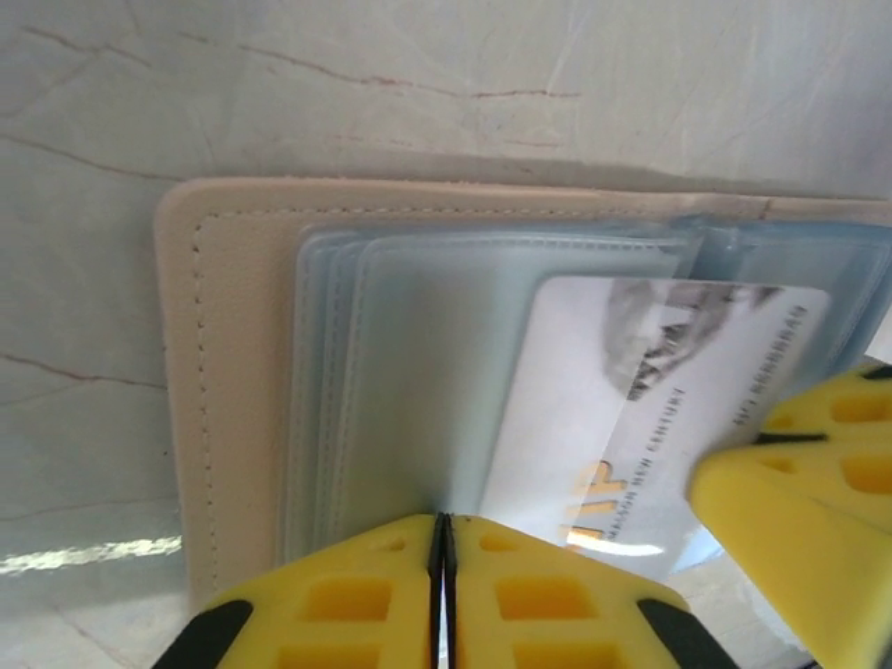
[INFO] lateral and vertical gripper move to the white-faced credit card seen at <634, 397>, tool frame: 34 mm to the right, 20 mm up
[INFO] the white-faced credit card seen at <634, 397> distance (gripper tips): 42 mm
